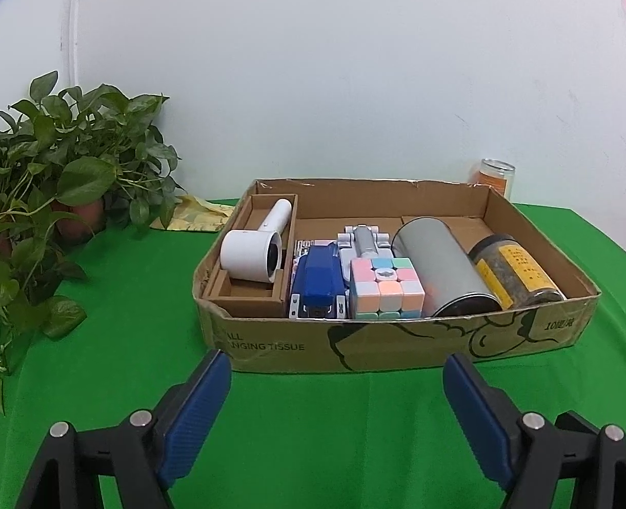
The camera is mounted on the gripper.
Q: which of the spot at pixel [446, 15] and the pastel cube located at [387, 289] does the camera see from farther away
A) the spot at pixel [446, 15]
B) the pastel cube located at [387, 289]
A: A
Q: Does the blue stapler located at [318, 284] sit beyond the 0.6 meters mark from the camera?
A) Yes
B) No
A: B
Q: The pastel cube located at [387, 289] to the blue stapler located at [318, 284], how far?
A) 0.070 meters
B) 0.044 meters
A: A
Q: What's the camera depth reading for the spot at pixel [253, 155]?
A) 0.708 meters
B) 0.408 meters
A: A
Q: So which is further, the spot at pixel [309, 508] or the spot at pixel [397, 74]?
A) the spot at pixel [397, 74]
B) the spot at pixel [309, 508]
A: A
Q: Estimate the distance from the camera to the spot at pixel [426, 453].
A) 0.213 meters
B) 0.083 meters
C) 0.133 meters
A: A
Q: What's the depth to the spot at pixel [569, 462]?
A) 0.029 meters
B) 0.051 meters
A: B
